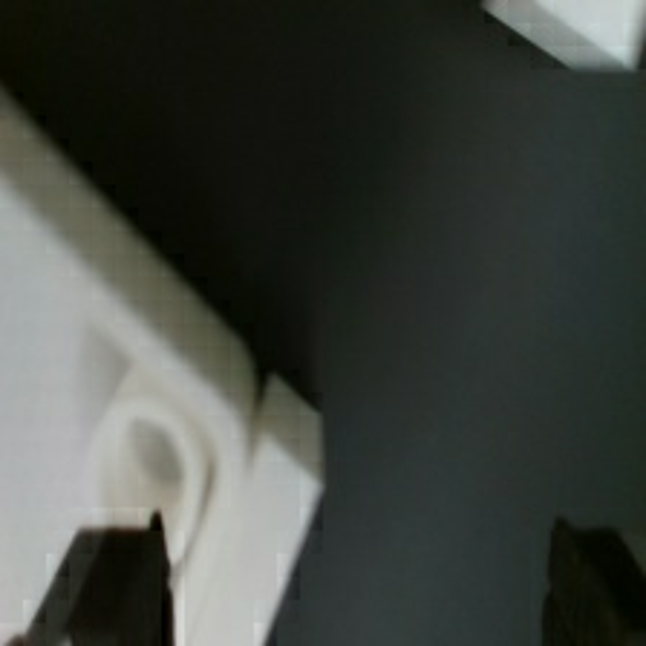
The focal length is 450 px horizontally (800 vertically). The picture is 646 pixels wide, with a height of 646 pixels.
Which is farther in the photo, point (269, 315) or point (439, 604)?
point (439, 604)

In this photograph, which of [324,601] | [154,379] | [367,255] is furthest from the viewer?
[324,601]

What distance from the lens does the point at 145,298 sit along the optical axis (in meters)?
0.138

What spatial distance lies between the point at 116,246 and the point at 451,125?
11.0 centimetres

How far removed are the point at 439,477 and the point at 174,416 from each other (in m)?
0.098

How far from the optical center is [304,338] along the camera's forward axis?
0.161 m

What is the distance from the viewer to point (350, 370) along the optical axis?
0.165 meters

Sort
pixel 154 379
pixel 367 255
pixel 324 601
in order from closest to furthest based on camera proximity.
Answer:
pixel 154 379 < pixel 367 255 < pixel 324 601

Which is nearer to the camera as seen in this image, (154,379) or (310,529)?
(154,379)

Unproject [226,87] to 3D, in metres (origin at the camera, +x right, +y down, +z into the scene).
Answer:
(-0.032, -0.041, 0.146)

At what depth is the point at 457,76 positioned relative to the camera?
0.150m

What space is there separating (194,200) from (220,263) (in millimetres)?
14

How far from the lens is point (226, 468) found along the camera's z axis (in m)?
0.139

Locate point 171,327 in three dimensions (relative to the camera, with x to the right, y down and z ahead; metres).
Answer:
(-0.047, 0.002, 0.138)

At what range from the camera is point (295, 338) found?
6.33 inches

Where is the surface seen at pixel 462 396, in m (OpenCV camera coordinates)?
(0.050, 0.016, 0.169)

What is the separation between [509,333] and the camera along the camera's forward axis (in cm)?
16.6

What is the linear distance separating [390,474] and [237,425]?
0.209 feet

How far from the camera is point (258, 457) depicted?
0.456 feet

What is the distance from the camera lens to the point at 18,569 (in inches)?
6.48

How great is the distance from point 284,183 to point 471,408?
0.083 metres

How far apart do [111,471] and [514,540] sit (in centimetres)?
14.9

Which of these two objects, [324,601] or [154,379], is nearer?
[154,379]
